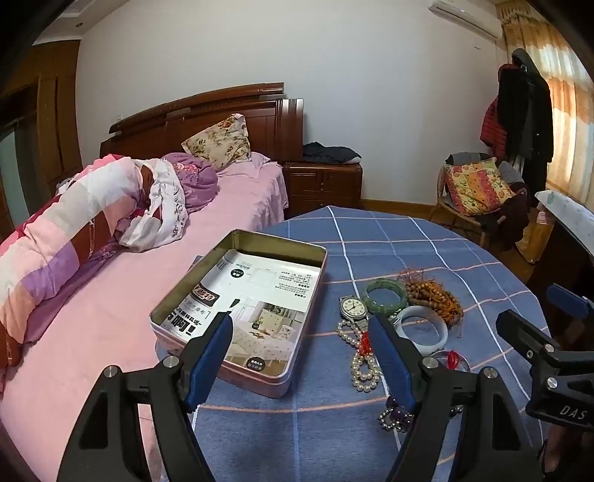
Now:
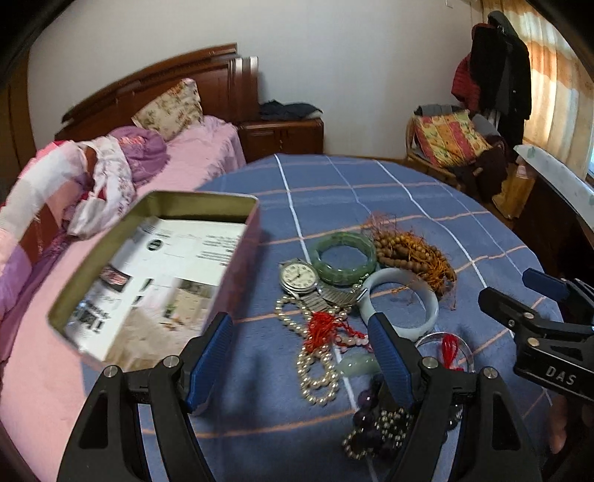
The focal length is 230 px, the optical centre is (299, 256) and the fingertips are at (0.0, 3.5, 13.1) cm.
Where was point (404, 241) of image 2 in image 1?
[427, 287]
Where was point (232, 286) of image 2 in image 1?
[312, 310]
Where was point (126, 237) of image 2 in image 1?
[213, 264]
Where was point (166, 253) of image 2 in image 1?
[248, 281]
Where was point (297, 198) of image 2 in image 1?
[349, 249]
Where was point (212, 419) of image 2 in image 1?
[290, 399]
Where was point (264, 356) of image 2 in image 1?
[328, 359]
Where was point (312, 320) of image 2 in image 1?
[362, 337]
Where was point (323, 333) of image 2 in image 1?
[370, 345]
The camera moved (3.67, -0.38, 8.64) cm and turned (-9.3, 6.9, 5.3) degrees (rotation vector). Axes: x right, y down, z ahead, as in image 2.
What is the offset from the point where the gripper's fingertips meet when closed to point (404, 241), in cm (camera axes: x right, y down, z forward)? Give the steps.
Same point in image 1: (427, 287)
Lens distortion: too large to triangulate
Depth ≈ 20.9 cm
Right of the camera ≈ 10.3 cm
Down from the camera ≈ -1.5 cm
From the fingertips = (right, down, depth) − fingertips = (10.3, -1.5, 20.9) − (0.0, 3.5, 13.1) = (10.3, -5.0, 7.8) cm
Between the fingers? no
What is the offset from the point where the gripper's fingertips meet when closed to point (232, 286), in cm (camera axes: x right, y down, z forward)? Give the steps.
Same point in image 1: (312, 310)
Lens distortion: small
Corrected for the turn = (312, 310) rotated by (9.3, -6.9, -5.3) degrees = (287, 272)
Disparity in x = 287 − 232 = 55 px
Pixels from centre = 287 − 299 = -12 px
Depth = (focal length × move right − pixels from centre × move ahead) ÷ disparity = (230 × 3.67 − (-12) × 8.64) ÷ 55 = (844.1 − (-103.68)) ÷ 55 = 947.78 ÷ 55 = 17.2 cm
Right of the camera ≈ -5.2 cm
Down from the camera ≈ 2.4 cm
From the fingertips = (right, down, depth) − fingertips = (-5.2, 2.4, 17.2) − (0.0, 3.5, 13.1) = (-5.2, -1.1, 4.1) cm
Between the fingers? no
